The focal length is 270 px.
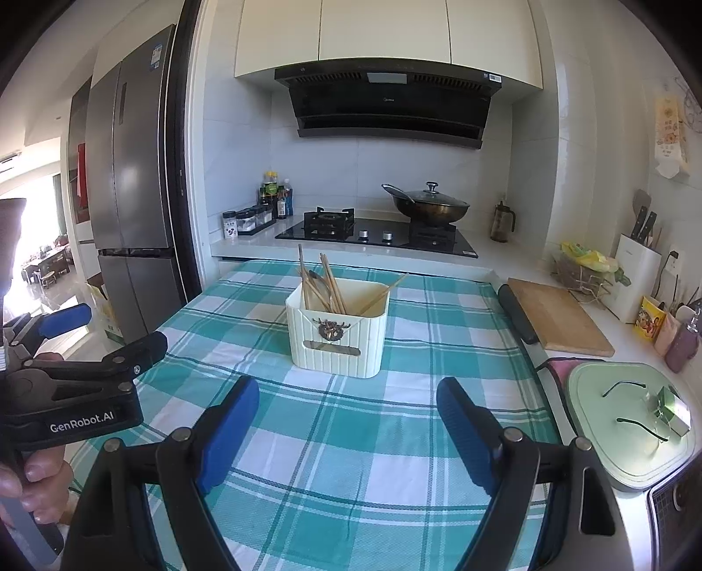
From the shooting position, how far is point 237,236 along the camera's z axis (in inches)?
40.53

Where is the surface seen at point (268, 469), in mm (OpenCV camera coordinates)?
(-102, 217, 295)

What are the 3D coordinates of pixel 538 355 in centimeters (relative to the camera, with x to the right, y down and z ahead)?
(38.0, 10.2, 43.0)

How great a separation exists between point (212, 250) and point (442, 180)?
1.106 meters

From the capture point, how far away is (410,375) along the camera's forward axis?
463 mm

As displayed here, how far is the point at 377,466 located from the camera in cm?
30.8

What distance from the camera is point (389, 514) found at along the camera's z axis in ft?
0.800

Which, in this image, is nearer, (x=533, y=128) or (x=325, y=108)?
(x=533, y=128)

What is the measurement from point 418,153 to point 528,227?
2.067 feet

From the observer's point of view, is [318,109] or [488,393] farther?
[318,109]

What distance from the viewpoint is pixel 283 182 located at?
133.9 centimetres

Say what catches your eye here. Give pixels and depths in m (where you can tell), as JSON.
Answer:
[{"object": "cream ribbed utensil holder", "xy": [338, 334], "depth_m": 0.416}, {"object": "wooden cutting board", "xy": [557, 319], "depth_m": 0.473}, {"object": "pale green lid", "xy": [632, 422]}, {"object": "teal checked tablecloth", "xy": [351, 439], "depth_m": 0.346}]

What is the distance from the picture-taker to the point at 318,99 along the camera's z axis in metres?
0.952

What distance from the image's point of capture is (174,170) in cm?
75.0

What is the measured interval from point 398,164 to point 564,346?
3.703 ft

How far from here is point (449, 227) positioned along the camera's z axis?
0.988 m

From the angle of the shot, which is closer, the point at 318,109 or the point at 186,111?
the point at 186,111

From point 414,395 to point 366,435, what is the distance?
0.376ft
